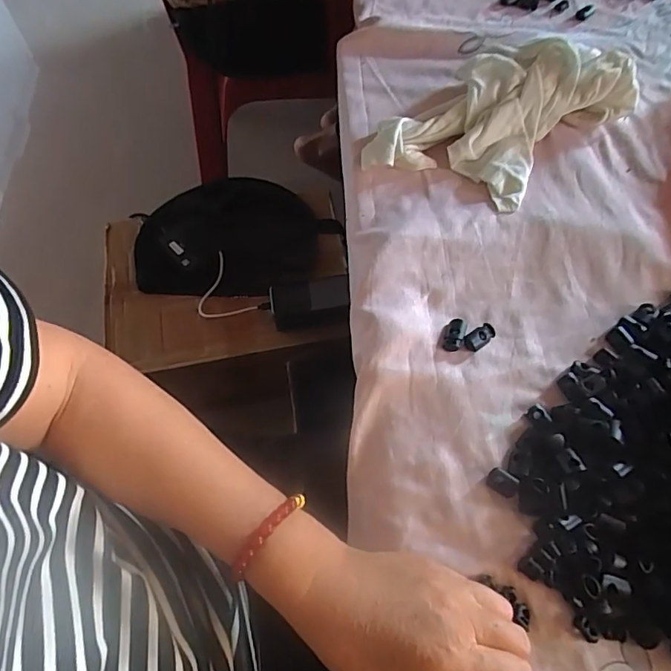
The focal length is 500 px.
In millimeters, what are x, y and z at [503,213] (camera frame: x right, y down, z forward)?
(151, -109, 447)

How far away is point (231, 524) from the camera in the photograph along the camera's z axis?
0.292 meters

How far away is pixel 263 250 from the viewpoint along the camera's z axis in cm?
77.8

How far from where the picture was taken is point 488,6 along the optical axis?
569mm

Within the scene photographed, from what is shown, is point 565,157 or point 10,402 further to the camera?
point 565,157

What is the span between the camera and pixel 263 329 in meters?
0.724

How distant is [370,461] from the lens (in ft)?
1.227

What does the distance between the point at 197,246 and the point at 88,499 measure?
1.722 ft

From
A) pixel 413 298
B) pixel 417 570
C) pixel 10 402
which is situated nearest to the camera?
pixel 10 402

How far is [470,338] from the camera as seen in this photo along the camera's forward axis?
1.310 feet

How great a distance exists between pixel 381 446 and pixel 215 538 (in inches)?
5.37

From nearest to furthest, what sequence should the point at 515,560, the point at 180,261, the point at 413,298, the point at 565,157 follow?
1. the point at 515,560
2. the point at 413,298
3. the point at 565,157
4. the point at 180,261

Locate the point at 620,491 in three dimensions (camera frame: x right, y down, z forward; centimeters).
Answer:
(19.0, 10.4, 33.2)

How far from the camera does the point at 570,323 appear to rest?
0.411 metres

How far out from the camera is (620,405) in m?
0.356

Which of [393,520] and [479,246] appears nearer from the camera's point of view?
[393,520]

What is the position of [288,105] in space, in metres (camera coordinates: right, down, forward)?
(-0.102, -0.500, 1.083)

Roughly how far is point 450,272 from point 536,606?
0.254 m

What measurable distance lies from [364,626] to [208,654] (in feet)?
0.358

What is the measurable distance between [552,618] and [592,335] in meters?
0.213

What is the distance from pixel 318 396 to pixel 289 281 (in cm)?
19.9

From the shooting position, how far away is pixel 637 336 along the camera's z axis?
1.296 ft

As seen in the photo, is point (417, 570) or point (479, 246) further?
point (479, 246)
